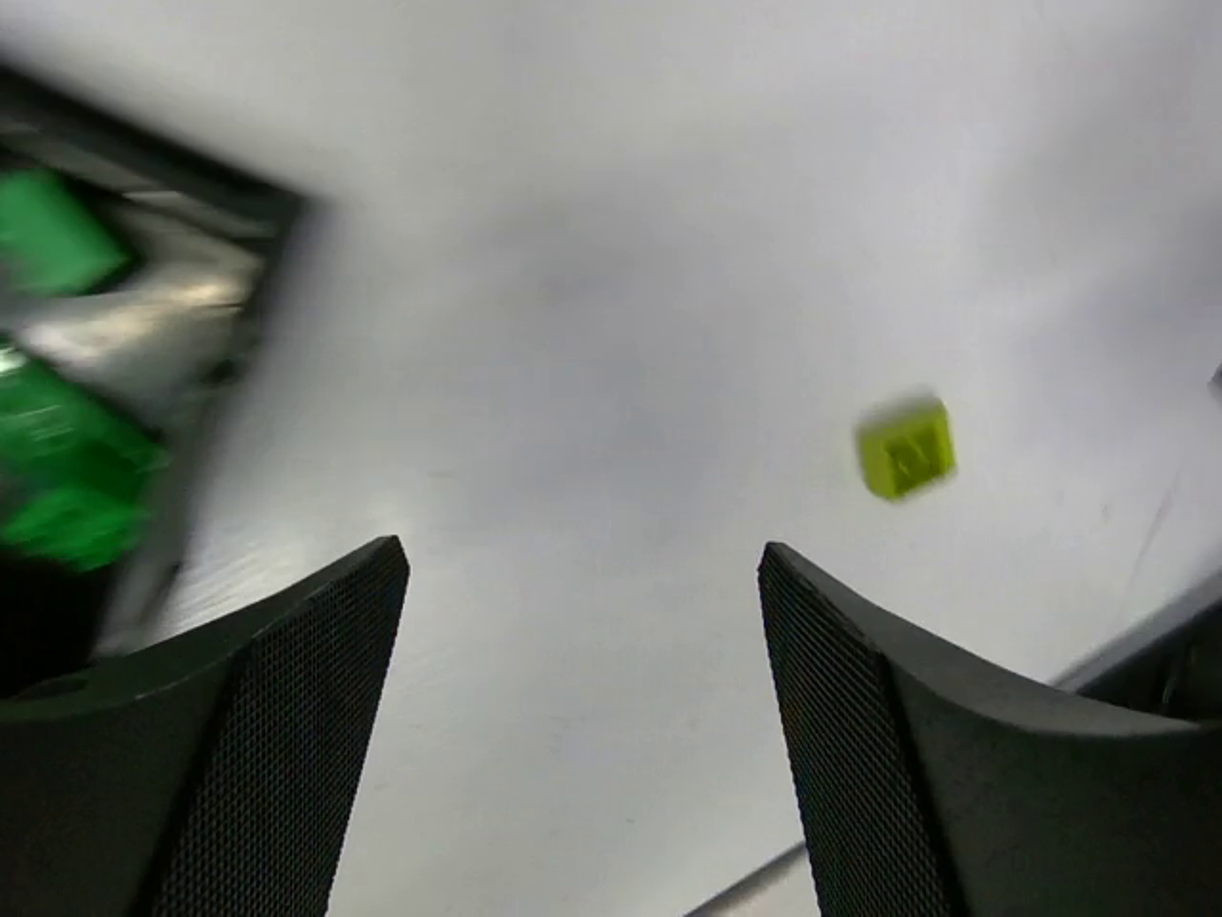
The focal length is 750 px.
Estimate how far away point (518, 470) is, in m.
0.306
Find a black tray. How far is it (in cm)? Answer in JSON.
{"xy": [65, 619], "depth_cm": 26.3}
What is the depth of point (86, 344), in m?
0.248
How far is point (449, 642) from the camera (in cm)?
31.6
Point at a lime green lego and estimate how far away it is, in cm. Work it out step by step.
Pixel: (905, 447)
Endpoints: (861, 464), (950, 434)
Span in pixels = √((950 − 861)² + (464 − 434)²) = 94 px
Real span ≈ 4.6 cm
Depth = focal length × real span ÷ span in pixels = 750 × 4.6 ÷ 94 = 36.7 cm
